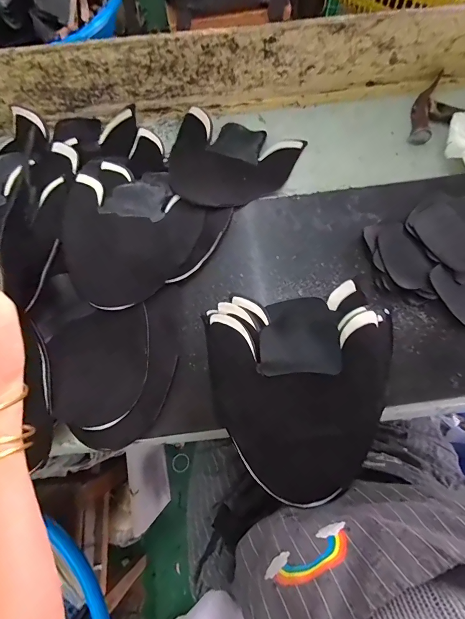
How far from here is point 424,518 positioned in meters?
0.242

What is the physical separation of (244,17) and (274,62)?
2.122ft

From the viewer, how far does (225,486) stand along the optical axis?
454 millimetres

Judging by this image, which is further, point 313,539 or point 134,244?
point 134,244

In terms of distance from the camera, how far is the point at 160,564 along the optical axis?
1025 mm

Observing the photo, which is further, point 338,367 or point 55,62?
point 55,62

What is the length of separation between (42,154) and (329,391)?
559 millimetres

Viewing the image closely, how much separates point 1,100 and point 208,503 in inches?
26.93

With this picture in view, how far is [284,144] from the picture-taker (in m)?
0.529

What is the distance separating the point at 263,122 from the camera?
550mm

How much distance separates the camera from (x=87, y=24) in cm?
85.0

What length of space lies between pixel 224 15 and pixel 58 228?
91.3 cm

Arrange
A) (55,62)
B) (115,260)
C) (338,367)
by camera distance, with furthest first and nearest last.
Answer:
(55,62) > (115,260) > (338,367)

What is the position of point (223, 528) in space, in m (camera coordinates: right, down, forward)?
(-0.010, 0.266, 0.404)

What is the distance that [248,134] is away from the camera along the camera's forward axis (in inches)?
21.10

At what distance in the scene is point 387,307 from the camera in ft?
1.382

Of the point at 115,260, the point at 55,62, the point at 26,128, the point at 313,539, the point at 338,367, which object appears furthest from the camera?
the point at 26,128

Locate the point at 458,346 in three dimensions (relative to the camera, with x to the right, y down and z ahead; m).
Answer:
(0.275, 0.045, 0.406)

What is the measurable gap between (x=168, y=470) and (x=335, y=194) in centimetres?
99.2

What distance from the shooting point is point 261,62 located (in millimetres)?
500

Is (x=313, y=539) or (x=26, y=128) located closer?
(x=313, y=539)

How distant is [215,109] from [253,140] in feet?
0.324

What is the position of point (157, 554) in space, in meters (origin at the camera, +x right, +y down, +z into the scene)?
(-0.233, 0.766, 1.036)
